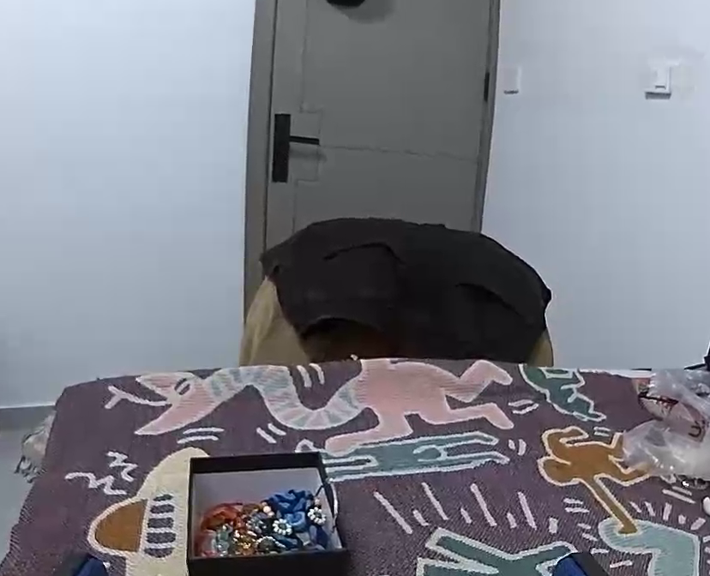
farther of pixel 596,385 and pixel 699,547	pixel 596,385
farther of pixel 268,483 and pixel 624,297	pixel 624,297
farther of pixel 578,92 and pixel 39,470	pixel 578,92
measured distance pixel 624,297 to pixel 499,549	109.6 centimetres
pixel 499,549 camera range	38.5 centimetres
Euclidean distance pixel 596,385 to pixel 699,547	33.7 centimetres
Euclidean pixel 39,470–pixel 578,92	162.1 centimetres
